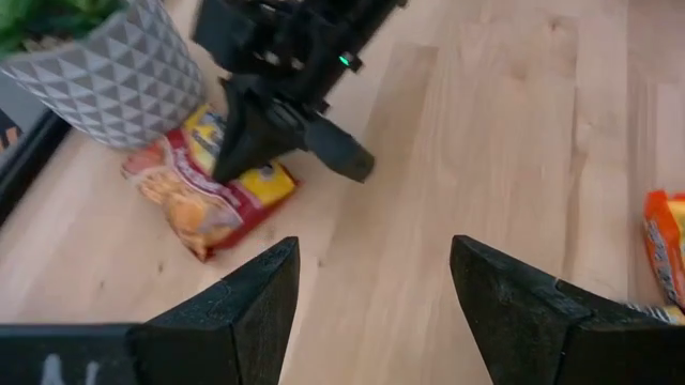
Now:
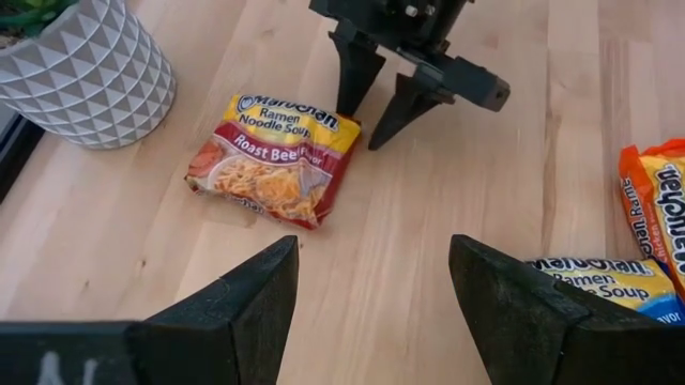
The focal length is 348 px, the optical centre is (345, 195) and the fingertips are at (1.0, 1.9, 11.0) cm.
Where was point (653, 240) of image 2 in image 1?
[677, 286]
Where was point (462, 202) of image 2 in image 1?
[484, 231]
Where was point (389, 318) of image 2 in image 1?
[405, 339]
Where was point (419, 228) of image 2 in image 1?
[439, 255]
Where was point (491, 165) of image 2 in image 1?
[515, 196]
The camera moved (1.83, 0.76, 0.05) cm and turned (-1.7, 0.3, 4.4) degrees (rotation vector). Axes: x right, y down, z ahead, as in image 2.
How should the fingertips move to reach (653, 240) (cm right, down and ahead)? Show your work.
Same point in image 1: (677, 286)
Lens distortion: small
Corrected for the turn = (677, 286) rotated by (1.7, -0.3, -4.4) degrees = (677, 249)
Disparity in x = 677 - 653 = 24 px
Pixels from centre = 677 - 345 = 332 px
Depth = (focal length * move right - pixels from centre * move ahead) / disparity = (348 * 1.83 - 332 * 0.05) / 24 = (636.84 - 16.6) / 24 = 620.24 / 24 = 25.8 cm
Right of the camera: about 23.2 cm
Down from the camera: about 3.3 cm
Offset = (right, down, depth) - fingertips = (23.2, 3.3, 25.8) - (1.0, 1.9, 11.0) = (22.2, 1.4, 14.8) cm
Between the fingers? no
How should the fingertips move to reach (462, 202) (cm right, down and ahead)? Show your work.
Same point in image 1: (484, 231)
Lens distortion: small
Corrected for the turn = (484, 231) rotated by (1.7, -0.3, -4.4) degrees = (484, 210)
Disparity in x = 484 - 462 = 22 px
Pixels from centre = 484 - 345 = 139 px
Depth = (focal length * move right - pixels from centre * move ahead) / disparity = (348 * 1.83 - 139 * 0.05) / 22 = (636.84 - 6.95) / 22 = 629.89 / 22 = 28.6 cm
Right of the camera = (x - centre x) * depth / focal length = (462 - 345) * 28.6 / 348 = 9.6 cm
Down from the camera = (y - centre y) * depth / focal length = (202 - 195) * 28.6 / 348 = 0.6 cm
Offset = (right, down, depth) - fingertips = (9.6, 0.6, 28.6) - (1.0, 1.9, 11.0) = (8.6, -1.3, 17.6) cm
Between the fingers? no
